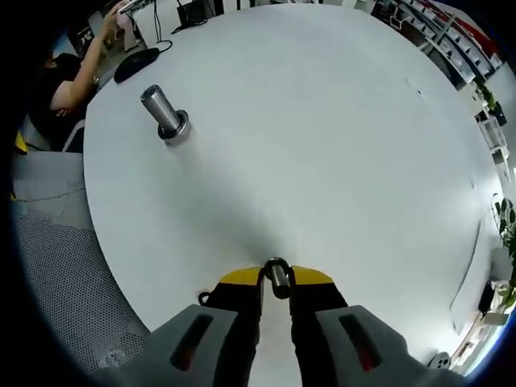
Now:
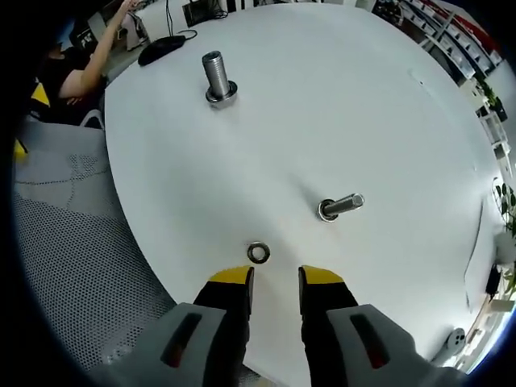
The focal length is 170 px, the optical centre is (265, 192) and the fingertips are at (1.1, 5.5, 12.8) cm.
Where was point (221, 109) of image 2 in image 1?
[175, 145]
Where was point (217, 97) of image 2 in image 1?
[170, 132]
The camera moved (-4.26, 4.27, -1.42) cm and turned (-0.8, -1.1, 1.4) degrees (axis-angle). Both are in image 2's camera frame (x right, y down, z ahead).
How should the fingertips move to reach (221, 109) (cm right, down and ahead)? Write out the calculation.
Match in image 1: (175, 145)
Lens distortion: too large to triangulate
Depth ≈ 17.9 cm
Right of the camera ≈ -5.3 cm
Down from the camera ≈ -9.9 cm
From the fingertips = (right, down, depth) - fingertips = (-5.3, -9.9, 17.9) - (1.1, 5.5, 12.8) = (-6.4, -15.4, 5.1) cm
Is that point where the fingertips would close? no
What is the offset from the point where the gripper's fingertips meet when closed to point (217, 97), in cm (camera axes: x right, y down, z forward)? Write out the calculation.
Match in image 1: (170, 132)
Lens distortion: too large to triangulate
Depth ≈ 15.8 cm
Right of the camera ≈ -5.3 cm
Down from the camera ≈ -10.2 cm
From the fingertips = (right, down, depth) - fingertips = (-5.3, -10.2, 15.8) - (1.1, 5.5, 12.8) = (-6.4, -15.7, 3.0) cm
Is that point where the fingertips would close? no
